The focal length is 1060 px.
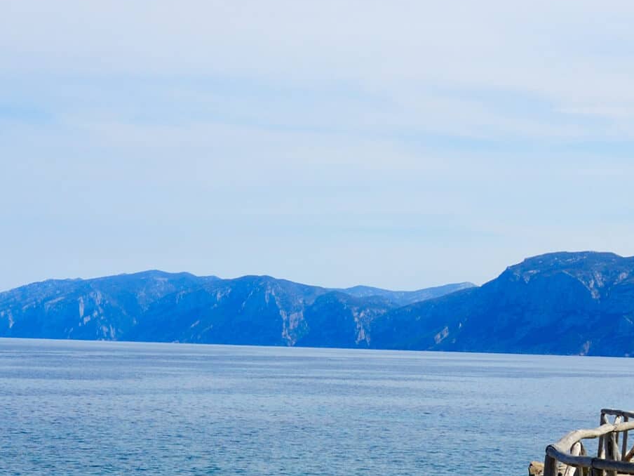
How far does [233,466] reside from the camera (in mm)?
54171

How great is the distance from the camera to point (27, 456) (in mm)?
54785

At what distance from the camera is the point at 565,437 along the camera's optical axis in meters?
15.9

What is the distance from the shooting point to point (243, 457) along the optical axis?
190ft

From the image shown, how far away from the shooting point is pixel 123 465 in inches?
2081

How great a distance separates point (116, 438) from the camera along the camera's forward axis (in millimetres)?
65228

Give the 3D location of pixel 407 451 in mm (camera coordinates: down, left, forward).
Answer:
(12443, -5157, 63039)

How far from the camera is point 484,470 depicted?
183 ft

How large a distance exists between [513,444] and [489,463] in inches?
431

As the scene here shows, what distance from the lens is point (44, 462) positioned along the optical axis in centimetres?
5286

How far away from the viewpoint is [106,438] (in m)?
65.1

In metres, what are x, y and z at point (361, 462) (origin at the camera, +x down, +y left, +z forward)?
(11.91, -2.26, 56.98)

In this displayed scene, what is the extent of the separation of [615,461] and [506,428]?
7057cm

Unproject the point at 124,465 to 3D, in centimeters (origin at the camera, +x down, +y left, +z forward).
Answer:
(1161, 977, 5290)
